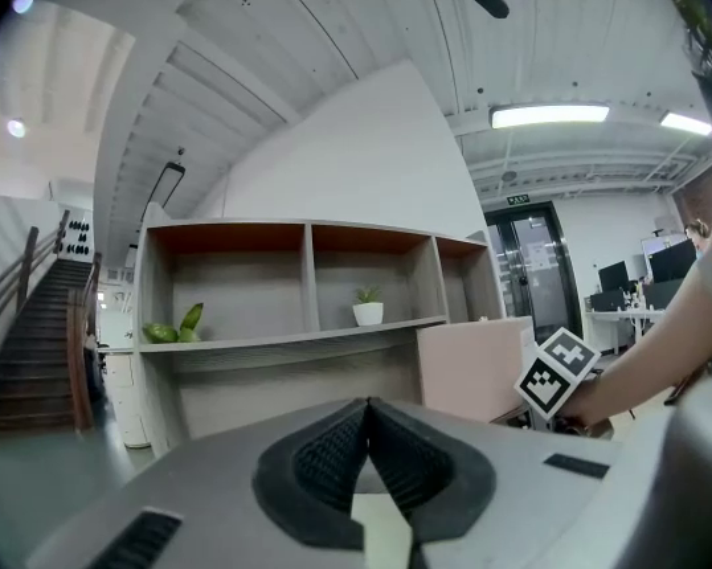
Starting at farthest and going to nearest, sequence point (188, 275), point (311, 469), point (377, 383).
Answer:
1. point (377, 383)
2. point (188, 275)
3. point (311, 469)

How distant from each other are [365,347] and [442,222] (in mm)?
616

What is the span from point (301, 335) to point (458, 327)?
0.29 meters

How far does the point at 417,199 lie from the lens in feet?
2.80

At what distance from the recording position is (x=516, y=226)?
269.9 centimetres

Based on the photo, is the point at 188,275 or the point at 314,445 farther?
the point at 188,275

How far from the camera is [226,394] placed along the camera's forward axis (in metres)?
0.35

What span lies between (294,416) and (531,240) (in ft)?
12.65

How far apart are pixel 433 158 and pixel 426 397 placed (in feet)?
3.27

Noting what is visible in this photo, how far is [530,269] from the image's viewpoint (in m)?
2.54

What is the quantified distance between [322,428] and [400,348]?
489 millimetres

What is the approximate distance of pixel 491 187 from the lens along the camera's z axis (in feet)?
8.16

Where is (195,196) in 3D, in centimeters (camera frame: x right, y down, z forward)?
(-205.9, -116.9, 210.2)

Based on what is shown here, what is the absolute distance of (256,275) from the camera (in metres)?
0.44

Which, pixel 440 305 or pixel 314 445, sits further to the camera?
pixel 440 305

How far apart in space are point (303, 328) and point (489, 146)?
8.826 ft

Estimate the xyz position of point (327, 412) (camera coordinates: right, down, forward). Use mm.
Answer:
(-14, 63, 87)

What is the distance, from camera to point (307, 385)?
0.42m

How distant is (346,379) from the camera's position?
454 mm

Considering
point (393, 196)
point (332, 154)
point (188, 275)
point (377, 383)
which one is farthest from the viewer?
point (332, 154)

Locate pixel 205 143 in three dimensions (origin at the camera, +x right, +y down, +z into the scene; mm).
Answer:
(-1469, -1414, 1503)

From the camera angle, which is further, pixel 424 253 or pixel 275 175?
pixel 275 175

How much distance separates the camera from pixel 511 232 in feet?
8.97
